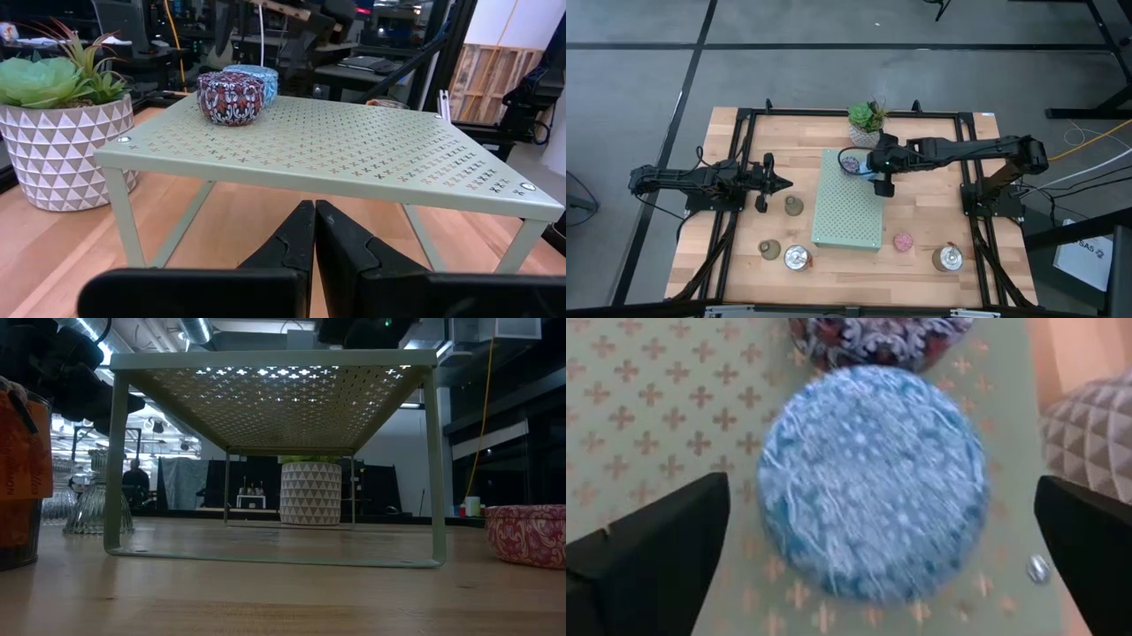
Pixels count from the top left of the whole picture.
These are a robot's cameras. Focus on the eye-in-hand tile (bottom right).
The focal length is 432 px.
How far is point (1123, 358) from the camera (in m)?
0.360
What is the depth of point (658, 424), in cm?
13.9
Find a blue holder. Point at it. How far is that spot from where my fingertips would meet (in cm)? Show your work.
Where the fingertips would meet: at (890, 497), depth ≈ 10.9 cm
Blue holder: at (874, 480), depth ≈ 11.0 cm
Forward = object depth − fingertip depth = 11.0 − 10.9 = 0.1 cm
Right of the fingertips ≈ -0.4 cm
Down from the fingertips ≈ -0.4 cm
Straight-line distance = √(forward² + right² + down²) = √(0.1² + (-0.4)² + (-0.4)²) = 0.6 cm
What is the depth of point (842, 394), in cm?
11.3
